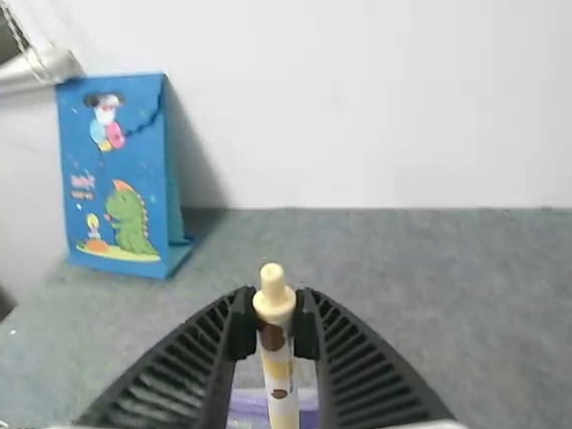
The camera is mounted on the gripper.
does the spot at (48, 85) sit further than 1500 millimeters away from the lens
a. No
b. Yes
a
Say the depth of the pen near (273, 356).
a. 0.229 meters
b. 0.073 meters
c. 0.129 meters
c
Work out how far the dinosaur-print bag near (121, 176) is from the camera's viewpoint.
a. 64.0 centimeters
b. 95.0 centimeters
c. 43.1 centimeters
a
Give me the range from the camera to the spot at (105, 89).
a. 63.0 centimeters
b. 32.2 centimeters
a
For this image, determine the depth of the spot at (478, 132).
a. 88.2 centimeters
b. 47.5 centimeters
b
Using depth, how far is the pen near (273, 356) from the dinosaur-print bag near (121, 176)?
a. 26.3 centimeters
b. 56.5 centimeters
b
